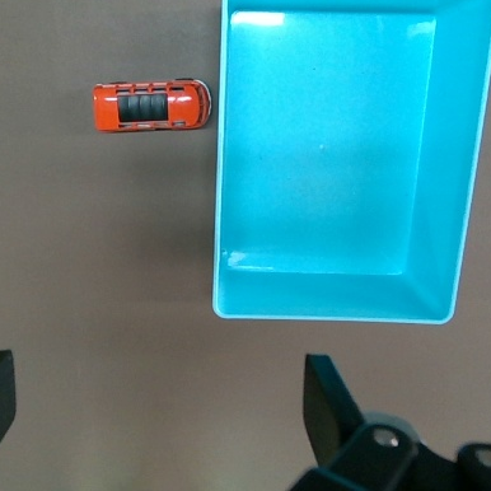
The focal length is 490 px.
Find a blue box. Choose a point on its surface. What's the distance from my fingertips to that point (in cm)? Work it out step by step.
Where the fingertips would meet: at (164, 367), depth ≈ 16.4 cm
Blue box: at (352, 99), depth ≈ 53.5 cm
Forward = object depth − fingertip depth = 53.5 − 16.4 = 37.1 cm
Right of the fingertips ≈ 18.1 cm
Down from the fingertips ≈ -15.5 cm
Distance = √(forward² + right² + down²) = √(37.1² + 18.1² + (-15.5)²) = 44.1 cm
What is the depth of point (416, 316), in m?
0.488
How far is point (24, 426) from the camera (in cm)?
64.5
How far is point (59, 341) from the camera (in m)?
0.614
